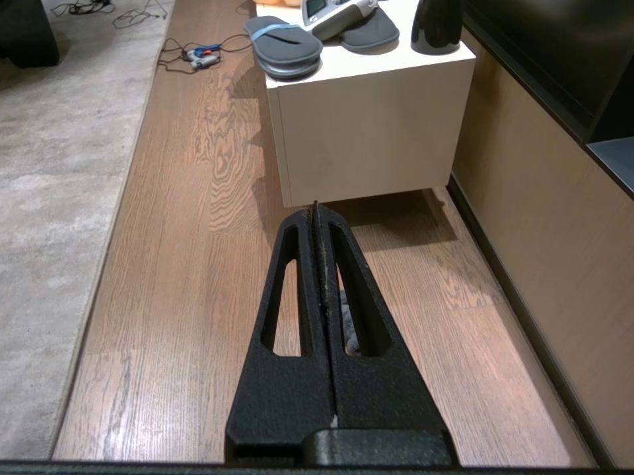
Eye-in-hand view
farther from camera (point (218, 79) vs point (598, 84)) ... Point (218, 79).
farther from camera (point (25, 150) vs point (414, 208)) ... Point (25, 150).
farther from camera (point (14, 83) vs point (111, 220)) ... Point (14, 83).
